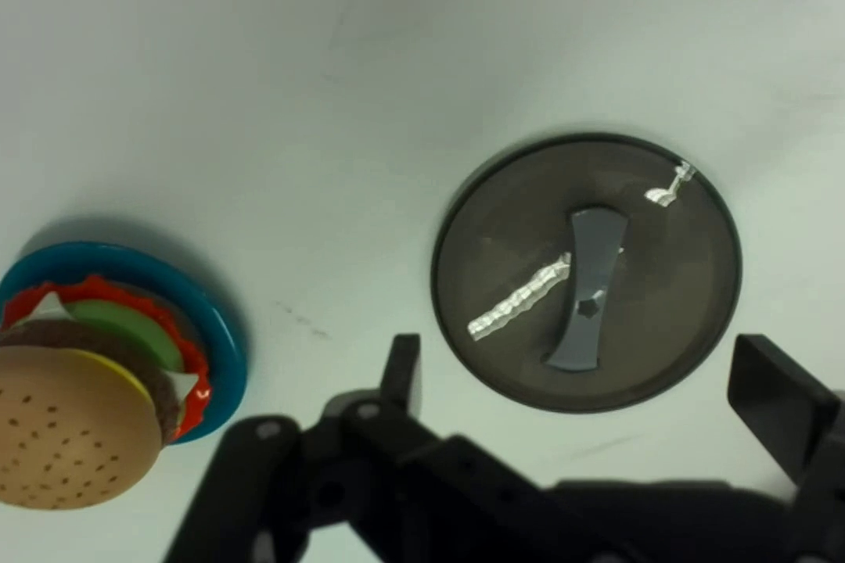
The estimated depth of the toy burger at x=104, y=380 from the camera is 18 centimeters.
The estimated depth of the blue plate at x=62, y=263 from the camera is 21 centimeters.
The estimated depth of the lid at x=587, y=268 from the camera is 20 centimeters.
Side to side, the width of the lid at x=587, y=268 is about 11 centimeters.
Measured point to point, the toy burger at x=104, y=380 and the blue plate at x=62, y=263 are 6 centimeters apart.
